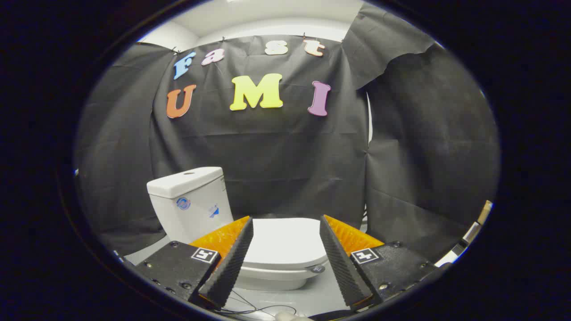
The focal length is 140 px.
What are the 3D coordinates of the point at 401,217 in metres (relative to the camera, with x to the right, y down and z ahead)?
(0.653, 0.371, 0.581)

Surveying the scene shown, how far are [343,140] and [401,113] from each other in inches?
20.54

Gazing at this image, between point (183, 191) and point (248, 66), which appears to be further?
point (248, 66)

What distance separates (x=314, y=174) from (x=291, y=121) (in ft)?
1.688

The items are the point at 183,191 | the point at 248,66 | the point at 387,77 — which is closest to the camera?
the point at 183,191

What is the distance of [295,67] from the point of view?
920mm

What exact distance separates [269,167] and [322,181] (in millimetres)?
449

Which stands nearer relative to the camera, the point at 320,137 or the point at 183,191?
the point at 183,191

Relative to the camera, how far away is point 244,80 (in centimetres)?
91.7

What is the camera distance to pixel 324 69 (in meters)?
0.943

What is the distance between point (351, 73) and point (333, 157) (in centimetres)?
86.7

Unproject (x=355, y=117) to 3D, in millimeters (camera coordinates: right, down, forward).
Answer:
(498, -386, 953)

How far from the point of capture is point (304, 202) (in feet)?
3.905

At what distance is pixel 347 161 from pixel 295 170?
41.0 cm

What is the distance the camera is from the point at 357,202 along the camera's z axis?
3.300 ft

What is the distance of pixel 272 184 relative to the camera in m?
1.136

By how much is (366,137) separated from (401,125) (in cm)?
35.0

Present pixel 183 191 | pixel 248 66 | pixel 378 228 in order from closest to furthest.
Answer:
pixel 183 191, pixel 378 228, pixel 248 66

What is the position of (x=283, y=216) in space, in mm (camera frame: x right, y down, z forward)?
(-59, 556, 1199)

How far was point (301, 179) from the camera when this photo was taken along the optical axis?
114.9cm

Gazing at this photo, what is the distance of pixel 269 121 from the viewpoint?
39.76 inches

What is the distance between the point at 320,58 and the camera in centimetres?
91.0

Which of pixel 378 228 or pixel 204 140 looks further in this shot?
pixel 204 140
